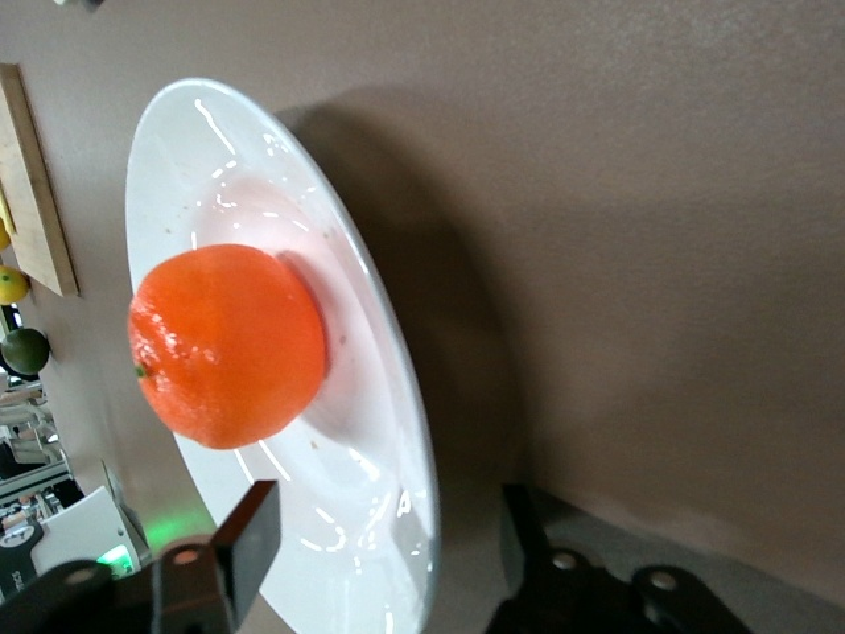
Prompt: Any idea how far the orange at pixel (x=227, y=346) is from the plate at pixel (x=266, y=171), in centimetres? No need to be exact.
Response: ~6 centimetres

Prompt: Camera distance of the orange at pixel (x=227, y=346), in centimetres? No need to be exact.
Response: ~17 centimetres

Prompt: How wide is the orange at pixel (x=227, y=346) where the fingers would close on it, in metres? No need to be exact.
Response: ~0.07 metres

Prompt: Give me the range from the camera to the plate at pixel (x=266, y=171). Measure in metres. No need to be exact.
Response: ~0.18 metres

